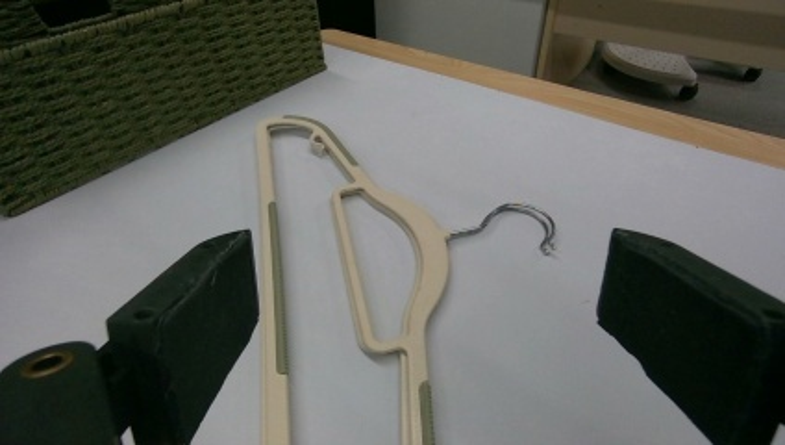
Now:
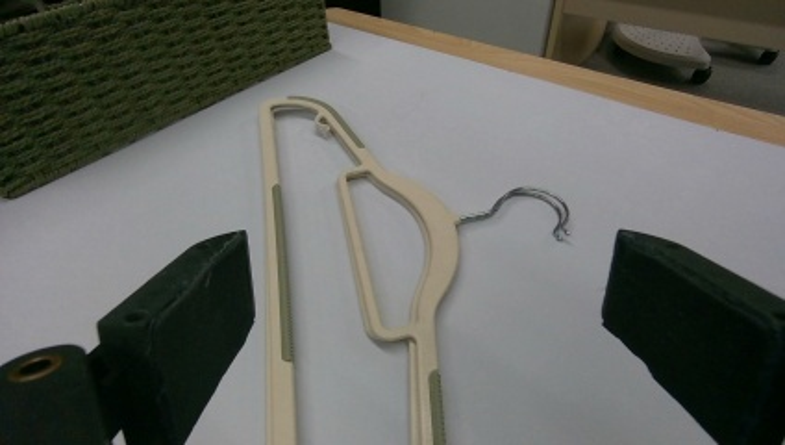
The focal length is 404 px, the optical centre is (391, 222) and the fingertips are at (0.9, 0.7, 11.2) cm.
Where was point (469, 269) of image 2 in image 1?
[459, 283]
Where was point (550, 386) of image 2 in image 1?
[540, 394]
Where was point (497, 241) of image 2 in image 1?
[486, 256]
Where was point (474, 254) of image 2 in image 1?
[464, 269]
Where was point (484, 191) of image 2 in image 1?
[473, 207]
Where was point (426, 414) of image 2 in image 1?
[417, 423]
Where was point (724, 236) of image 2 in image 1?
[704, 248]
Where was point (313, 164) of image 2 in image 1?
[308, 181]
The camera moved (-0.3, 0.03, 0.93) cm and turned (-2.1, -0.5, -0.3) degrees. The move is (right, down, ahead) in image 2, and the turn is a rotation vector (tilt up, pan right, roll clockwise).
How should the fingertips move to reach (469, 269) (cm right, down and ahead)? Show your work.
Same point in image 1: (459, 283)
Lens distortion: small
Without the rotation = (459, 283) rotated by (2.1, 0.5, 0.3) degrees = (462, 268)
Parallax in x = 462 - 469 = -7 px, too small to triangulate
Depth by eye: about 25.8 cm
Right of the camera = (x - centre x) * depth / focal length = (469 - 391) * 25.8 / 404 = 5.0 cm
Down from the camera = (y - centre y) * depth / focal length = (269 - 222) * 25.8 / 404 = 3.0 cm
Offset = (right, down, depth) - fingertips = (5.0, 3.0, 25.8) - (0.9, 0.7, 11.2) = (4.1, 2.3, 14.6) cm
Between the fingers? no
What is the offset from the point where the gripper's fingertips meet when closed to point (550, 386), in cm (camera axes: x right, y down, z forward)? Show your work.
Same point in image 1: (540, 394)
Lens distortion: small
Without the rotation = (540, 394) rotated by (2.1, 0.5, 0.3) degrees = (541, 378)
Parallax in x = 541 - 550 = -9 px, too small to triangulate
Depth by eye: about 20.2 cm
Right of the camera = (x - centre x) * depth / focal length = (550 - 391) * 20.2 / 404 = 7.9 cm
Down from the camera = (y - centre y) * depth / focal length = (386 - 222) * 20.2 / 404 = 8.2 cm
Offset = (right, down, depth) - fingertips = (7.9, 8.2, 20.2) - (0.9, 0.7, 11.2) = (7.0, 7.5, 9.0) cm
Between the fingers? no
